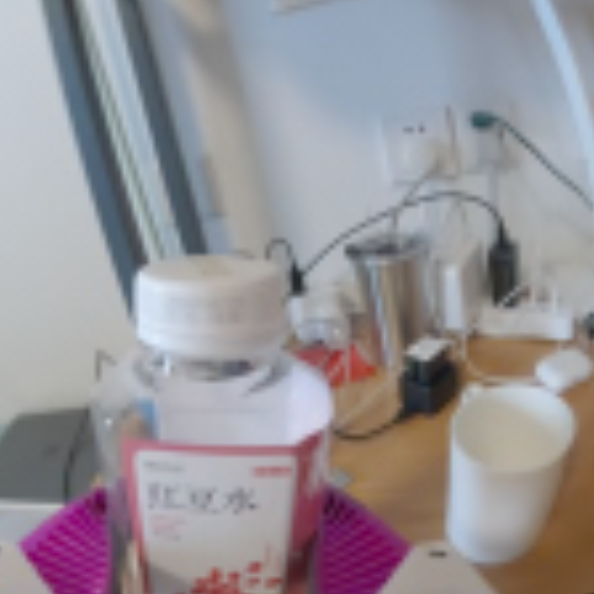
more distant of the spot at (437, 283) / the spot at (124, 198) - the spot at (437, 283)
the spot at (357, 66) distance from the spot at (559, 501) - 383 millimeters
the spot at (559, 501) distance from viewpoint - 212 millimeters
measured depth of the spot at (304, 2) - 291 millimeters
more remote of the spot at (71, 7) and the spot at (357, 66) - the spot at (357, 66)
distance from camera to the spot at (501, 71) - 380 millimeters
